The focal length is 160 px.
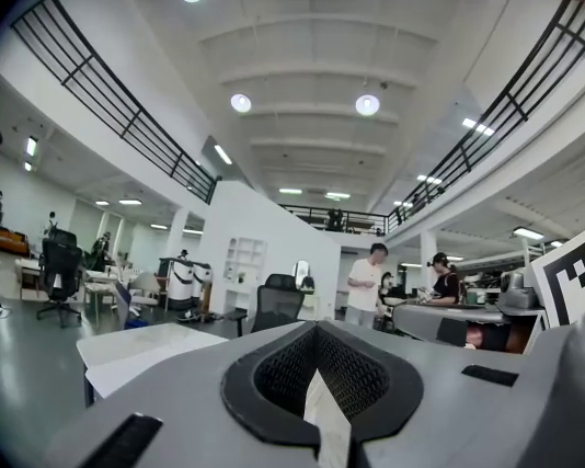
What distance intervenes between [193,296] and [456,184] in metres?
5.457

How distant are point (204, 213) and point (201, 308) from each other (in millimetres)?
2593

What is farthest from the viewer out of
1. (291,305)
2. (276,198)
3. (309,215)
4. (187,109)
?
(276,198)

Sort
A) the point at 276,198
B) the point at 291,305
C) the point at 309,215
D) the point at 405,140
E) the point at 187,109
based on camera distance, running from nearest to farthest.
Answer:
the point at 291,305 → the point at 187,109 → the point at 405,140 → the point at 309,215 → the point at 276,198

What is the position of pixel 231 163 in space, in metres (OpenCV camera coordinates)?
(-2.389, -2.718, 6.106)

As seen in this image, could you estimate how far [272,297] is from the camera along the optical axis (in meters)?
1.659

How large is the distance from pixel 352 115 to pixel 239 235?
4.861 m

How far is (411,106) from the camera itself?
333.2 cm

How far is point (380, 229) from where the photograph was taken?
5.423 metres

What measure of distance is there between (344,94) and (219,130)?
3822 mm

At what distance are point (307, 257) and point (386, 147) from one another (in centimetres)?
495.8

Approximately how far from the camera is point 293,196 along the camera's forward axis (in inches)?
345.83

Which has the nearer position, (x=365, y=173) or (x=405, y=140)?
(x=405, y=140)

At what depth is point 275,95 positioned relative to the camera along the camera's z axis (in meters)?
4.171

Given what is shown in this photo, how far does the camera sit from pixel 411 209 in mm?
4038

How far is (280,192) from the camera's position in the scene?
8749 millimetres

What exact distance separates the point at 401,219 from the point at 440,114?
125.77 inches

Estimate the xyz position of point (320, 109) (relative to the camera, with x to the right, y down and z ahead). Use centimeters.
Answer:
(76.3, -384.8, 437.3)

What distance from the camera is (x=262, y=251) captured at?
4013 millimetres

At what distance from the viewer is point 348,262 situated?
5.814 meters

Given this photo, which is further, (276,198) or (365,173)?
(276,198)

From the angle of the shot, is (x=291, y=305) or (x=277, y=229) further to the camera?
(x=277, y=229)

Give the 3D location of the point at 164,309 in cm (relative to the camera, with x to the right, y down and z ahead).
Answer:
(-246.9, 139.7, 262.6)
